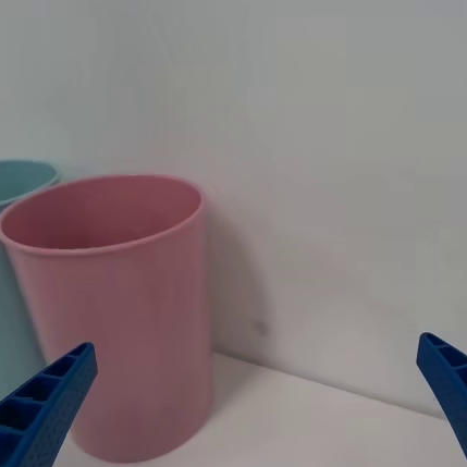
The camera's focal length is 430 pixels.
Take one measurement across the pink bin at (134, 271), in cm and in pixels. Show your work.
Actual span ~ 26.5 cm
Edges: (86, 178), (185, 440)
Span in pixels = sqrt((185 - 86)**2 + (440 - 178)**2) = 280 px
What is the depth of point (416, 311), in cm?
39.5
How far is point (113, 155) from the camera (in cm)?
45.7
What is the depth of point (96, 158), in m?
0.468
